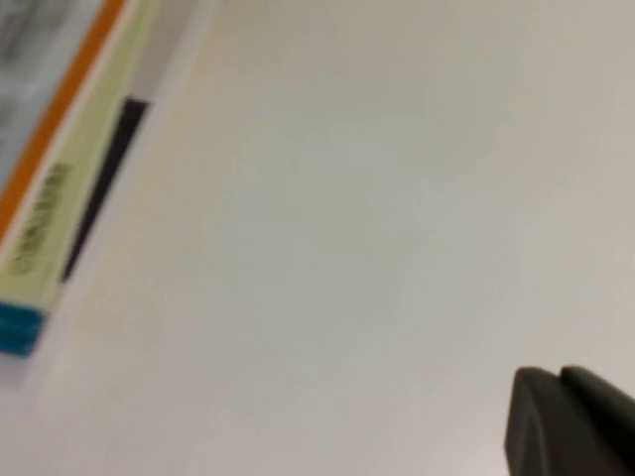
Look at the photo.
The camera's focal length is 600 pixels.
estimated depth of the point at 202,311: 33.0 centimeters.
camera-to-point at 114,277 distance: 31.8 centimeters.
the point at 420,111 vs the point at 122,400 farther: The point at 420,111.
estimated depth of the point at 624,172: 42.7 centimeters.
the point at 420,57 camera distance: 38.9 centimeters.
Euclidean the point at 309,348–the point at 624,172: 26.1 centimeters.
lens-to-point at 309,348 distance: 34.5 centimeters.
